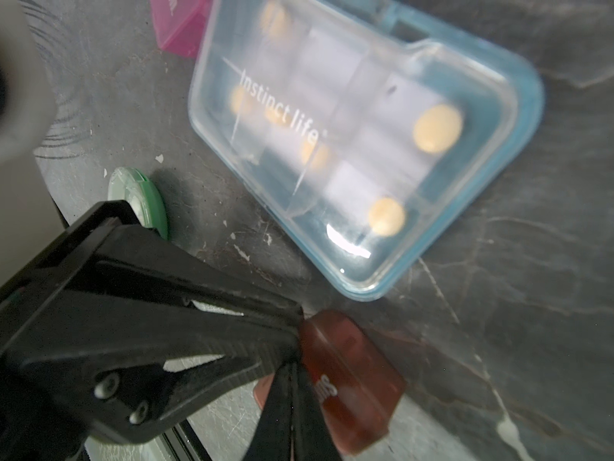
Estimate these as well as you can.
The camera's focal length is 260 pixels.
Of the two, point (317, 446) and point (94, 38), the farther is point (94, 38).
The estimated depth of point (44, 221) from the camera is 9.2 centimetres.
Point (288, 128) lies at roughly 10.1 centimetres from the camera.
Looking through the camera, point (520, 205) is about 7.2 centimetres away.
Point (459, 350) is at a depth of 8.6 centimetres.
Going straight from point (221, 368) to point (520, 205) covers 10.7 centimetres.
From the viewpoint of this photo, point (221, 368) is 9.6 centimetres away.
